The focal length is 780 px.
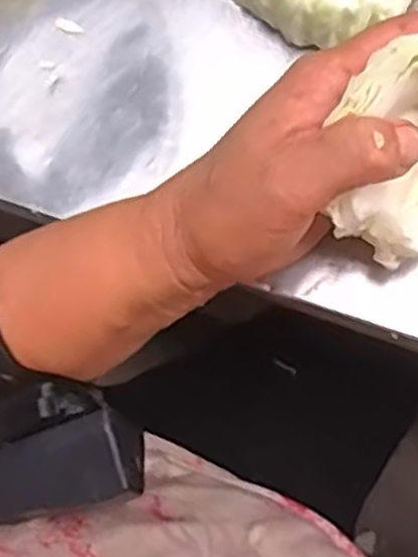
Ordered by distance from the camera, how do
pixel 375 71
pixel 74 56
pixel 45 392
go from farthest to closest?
pixel 74 56 → pixel 45 392 → pixel 375 71

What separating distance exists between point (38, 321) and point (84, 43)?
5.70 inches

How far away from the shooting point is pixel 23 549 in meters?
0.317

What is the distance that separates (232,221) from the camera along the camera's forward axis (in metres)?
0.257

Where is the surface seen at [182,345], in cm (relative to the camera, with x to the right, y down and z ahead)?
(-1.9, 4.9, 62.6)

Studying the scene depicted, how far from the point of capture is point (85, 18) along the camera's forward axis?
0.373m

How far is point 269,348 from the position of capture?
647 millimetres

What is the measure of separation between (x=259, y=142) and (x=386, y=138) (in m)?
0.043

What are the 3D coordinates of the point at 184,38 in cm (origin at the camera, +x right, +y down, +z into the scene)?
(-1.3, -11.5, 36.3)

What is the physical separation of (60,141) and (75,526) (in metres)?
0.159

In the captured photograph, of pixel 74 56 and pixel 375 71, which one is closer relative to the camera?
pixel 375 71

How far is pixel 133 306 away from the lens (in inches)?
11.51

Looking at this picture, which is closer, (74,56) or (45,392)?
(45,392)

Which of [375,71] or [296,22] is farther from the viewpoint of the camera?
[296,22]

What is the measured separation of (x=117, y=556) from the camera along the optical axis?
12.74 inches

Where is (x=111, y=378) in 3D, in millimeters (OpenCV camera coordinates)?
(-68, 69, 599)

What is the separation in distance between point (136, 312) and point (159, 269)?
0.080 ft

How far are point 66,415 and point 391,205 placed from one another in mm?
142

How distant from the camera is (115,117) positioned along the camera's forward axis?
358 millimetres

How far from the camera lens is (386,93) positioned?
0.809ft

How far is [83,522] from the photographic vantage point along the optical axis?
1.114 feet

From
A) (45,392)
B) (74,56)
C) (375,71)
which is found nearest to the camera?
(375,71)

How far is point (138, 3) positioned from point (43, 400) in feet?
0.622
